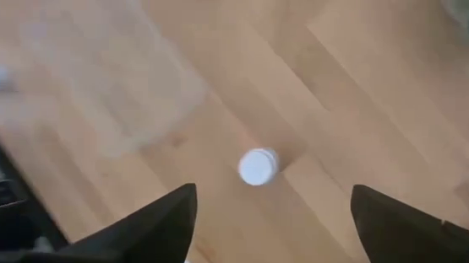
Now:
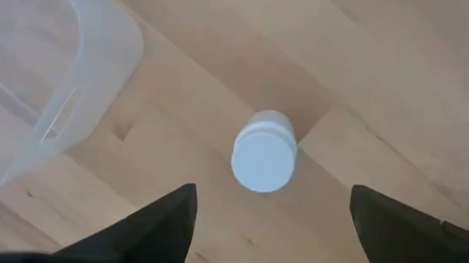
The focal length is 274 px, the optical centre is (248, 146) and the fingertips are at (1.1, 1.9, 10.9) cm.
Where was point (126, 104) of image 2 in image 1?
[184, 126]
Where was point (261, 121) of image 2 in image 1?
[259, 148]
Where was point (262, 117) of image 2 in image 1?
[261, 147]
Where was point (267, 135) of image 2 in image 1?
[261, 154]
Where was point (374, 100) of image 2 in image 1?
[330, 152]
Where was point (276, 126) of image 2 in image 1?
[268, 153]
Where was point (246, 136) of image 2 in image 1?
[248, 150]
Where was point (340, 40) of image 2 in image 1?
[313, 112]
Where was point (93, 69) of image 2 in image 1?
[170, 102]
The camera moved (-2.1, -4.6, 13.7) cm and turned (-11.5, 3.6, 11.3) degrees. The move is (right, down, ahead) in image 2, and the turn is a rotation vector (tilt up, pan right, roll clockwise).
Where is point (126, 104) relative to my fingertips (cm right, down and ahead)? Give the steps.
Same point in image 1: (184, 126)
Lens distortion: small
Without the rotation = (184, 126) rotated by (11.5, -3.6, -11.3) degrees = (155, 84)
Disparity in x = 155 - 126 = 29 px
Pixels from centre = 155 - 248 = -93 px
Depth = (focal length * move right - pixels from centre * move ahead) / disparity = (274 * (-2.1) - (-93) * 13.7) / 29 = (-575.4 - (-1274.1)) / 29 = 698.7 / 29 = 24.1 cm
Right of the camera = (x - centre x) * depth / focal length = (126 - 248) * 24.1 / 274 = -10.7 cm
Down from the camera = (y - centre y) * depth / focal length = (104 - 146) * 24.1 / 274 = -3.7 cm
Offset = (right, down, depth) - fingertips = (-10.7, -3.7, 24.1) - (1.1, 1.9, 10.9) = (-11.8, -5.6, 13.2) cm
Between the fingers? no
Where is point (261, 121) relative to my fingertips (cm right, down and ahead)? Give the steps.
Same point in image 1: (259, 148)
Lens distortion: small
Without the rotation = (259, 148) rotated by (11.5, -3.6, -11.3) degrees = (237, 92)
Disparity in y = 92 - 121 = -29 px
Pixels from centre = 92 - 146 = -54 px
Depth = (focal length * move down - pixels from centre * move ahead) / disparity = (274 * (-4.6) - (-54) * 13.7) / (-29) = (-1260.4 - (-739.8)) / (-29) = -520.6 / (-29) = 18.0 cm
Right of the camera = (x - centre x) * depth / focal length = (261 - 248) * 18.0 / 274 = 0.9 cm
Down from the camera = (y - centre y) * depth / focal length = (121 - 146) * 18.0 / 274 = -1.6 cm
Offset = (right, down, depth) - fingertips = (0.9, -1.6, 18.0) - (1.1, 1.9, 10.9) = (-0.2, -3.5, 7.1) cm
Between the fingers? no
